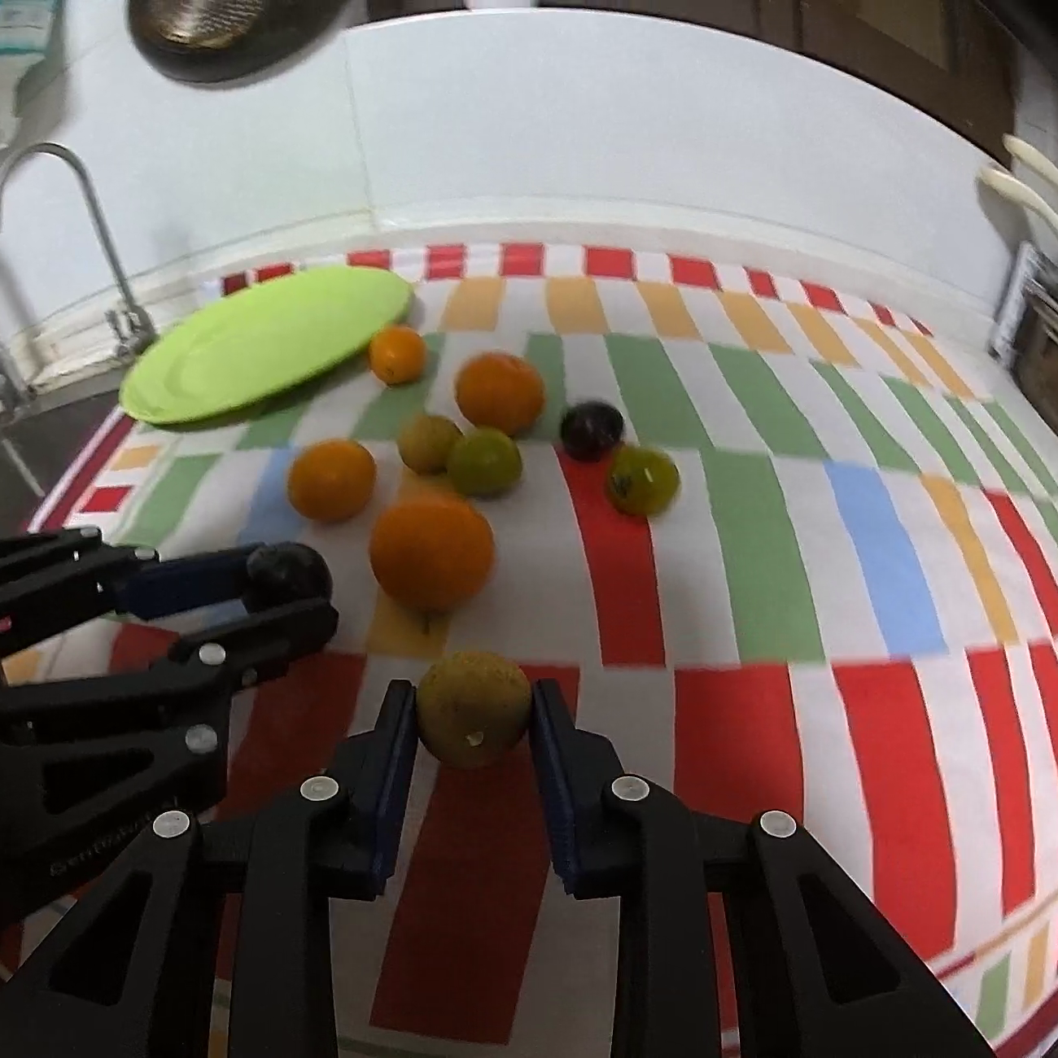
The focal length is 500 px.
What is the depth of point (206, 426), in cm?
26.2
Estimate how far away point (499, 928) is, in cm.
10.6
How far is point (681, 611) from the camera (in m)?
0.16
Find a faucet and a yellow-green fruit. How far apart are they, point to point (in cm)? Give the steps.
Faucet: at (103, 224), depth ≈ 26.7 cm
Yellow-green fruit: at (474, 709), depth ≈ 10.2 cm
Gap across the image ≈ 45.0 cm
Depth gap = 26.7 - 10.2 = 16.5 cm
Straight-line distance = sqrt(gap across the image^2 + depth gap^2) = sqrt(45.0^2 + 16.5^2) = 47.9 cm
